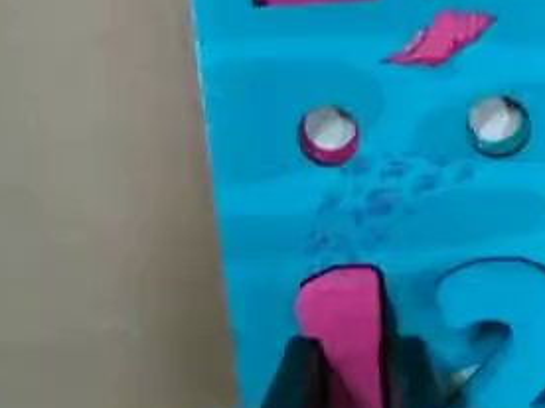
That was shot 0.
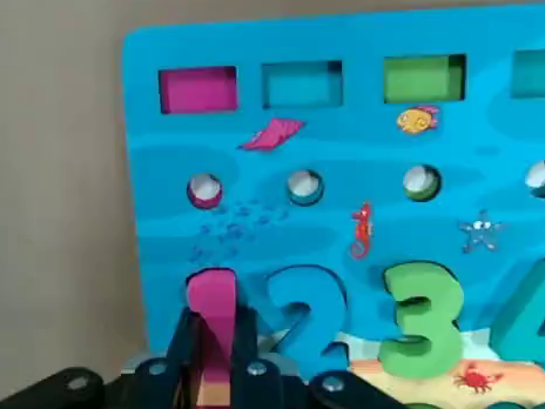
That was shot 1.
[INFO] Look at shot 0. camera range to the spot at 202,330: 18.1 cm.
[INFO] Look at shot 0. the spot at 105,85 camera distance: 17.2 cm.
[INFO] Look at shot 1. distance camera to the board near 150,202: 14.3 cm.
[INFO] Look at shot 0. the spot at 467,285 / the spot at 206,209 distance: 6.0 cm.
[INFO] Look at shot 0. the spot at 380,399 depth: 15.2 cm.
